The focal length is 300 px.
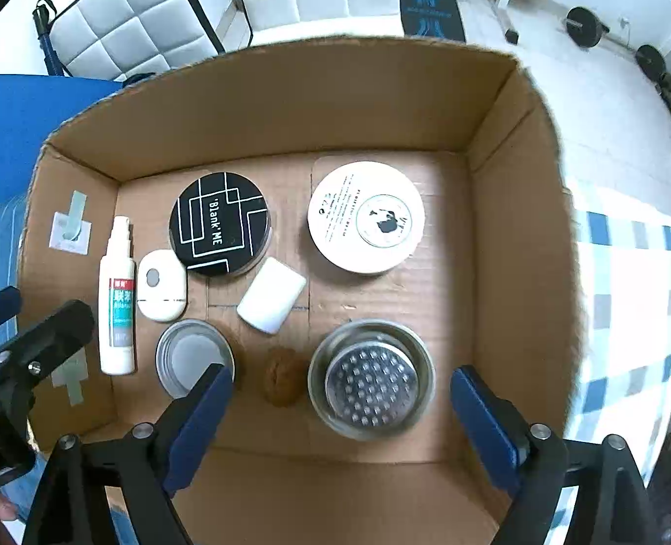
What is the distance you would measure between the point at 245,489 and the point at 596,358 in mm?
291

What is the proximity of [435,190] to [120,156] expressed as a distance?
0.252 m

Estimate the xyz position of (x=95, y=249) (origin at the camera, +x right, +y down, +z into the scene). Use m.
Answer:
(-0.218, -0.023, 0.211)

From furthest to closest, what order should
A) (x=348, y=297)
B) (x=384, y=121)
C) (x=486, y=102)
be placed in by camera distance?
(x=348, y=297) > (x=384, y=121) > (x=486, y=102)

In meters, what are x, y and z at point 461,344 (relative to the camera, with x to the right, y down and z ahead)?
(0.087, 0.049, 0.192)

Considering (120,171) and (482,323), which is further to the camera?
(120,171)

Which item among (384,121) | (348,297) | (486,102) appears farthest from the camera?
(348,297)

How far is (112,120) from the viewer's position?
144 mm

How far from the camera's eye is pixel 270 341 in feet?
0.681

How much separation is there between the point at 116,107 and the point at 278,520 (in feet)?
0.885

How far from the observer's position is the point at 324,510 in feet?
0.453

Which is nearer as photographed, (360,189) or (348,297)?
(360,189)

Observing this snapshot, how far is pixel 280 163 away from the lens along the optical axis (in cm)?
21.8

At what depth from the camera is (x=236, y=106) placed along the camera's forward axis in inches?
6.23

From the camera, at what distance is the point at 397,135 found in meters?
0.191

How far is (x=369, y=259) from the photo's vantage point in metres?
0.165

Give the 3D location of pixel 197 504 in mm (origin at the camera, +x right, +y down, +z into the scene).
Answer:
(-85, 140, 129)

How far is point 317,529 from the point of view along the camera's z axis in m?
0.121

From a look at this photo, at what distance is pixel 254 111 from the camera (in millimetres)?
165

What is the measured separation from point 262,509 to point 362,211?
187 millimetres

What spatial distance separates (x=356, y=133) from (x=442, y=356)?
6.46 inches

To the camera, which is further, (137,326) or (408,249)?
(137,326)

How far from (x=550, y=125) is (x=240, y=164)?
0.211 meters
